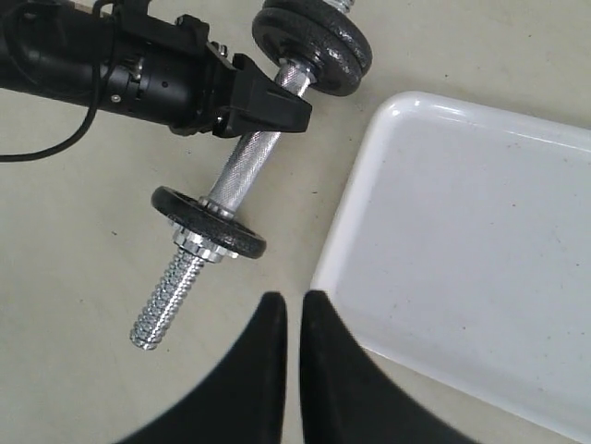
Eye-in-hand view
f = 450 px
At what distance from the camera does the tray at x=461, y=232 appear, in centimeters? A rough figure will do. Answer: About 33cm.
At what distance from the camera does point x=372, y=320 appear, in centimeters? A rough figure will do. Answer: About 34cm.
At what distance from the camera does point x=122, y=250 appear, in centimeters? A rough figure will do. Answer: About 41cm.
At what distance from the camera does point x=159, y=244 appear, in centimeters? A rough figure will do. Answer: About 40cm.
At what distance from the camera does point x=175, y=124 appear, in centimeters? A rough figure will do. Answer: About 28cm.
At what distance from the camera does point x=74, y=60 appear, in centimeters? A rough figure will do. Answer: About 23cm.
